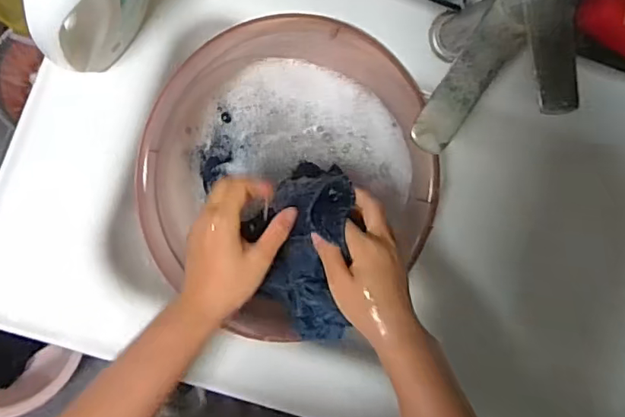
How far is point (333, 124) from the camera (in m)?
0.512
